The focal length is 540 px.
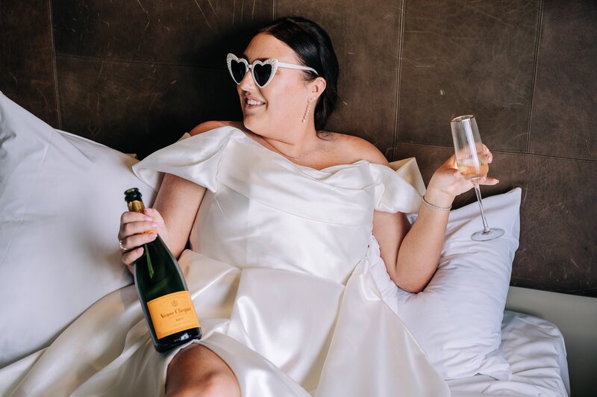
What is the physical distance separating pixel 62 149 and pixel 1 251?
34 centimetres

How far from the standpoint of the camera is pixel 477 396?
4.75 feet

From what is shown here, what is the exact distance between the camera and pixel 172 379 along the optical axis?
3.63ft

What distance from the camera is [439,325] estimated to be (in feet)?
5.35

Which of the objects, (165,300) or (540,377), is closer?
(165,300)

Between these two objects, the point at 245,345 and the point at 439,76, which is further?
the point at 439,76

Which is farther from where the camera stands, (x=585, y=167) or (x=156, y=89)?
(x=156, y=89)

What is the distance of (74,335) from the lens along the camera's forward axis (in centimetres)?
139

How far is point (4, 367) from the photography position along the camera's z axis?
4.52ft

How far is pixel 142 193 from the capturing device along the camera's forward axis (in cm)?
170

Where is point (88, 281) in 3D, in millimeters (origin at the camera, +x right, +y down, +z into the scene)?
(-597, 236, 1528)

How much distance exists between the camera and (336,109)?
6.56 feet

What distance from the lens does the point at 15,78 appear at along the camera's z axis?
2.23 meters

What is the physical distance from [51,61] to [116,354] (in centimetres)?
138

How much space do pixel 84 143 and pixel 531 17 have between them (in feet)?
4.91

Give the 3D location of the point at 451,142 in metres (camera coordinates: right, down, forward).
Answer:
(0.54, -0.20, 1.89)

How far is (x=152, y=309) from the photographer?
47.3 inches

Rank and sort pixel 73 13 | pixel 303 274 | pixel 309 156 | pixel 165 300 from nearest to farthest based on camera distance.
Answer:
pixel 165 300 < pixel 303 274 < pixel 309 156 < pixel 73 13

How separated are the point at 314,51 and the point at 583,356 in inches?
53.4

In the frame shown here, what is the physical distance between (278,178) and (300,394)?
2.06 ft

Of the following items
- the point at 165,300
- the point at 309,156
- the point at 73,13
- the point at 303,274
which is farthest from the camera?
the point at 73,13

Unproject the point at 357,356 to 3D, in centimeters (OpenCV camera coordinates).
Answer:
(15, 41, 141)

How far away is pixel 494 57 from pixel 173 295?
1.31m
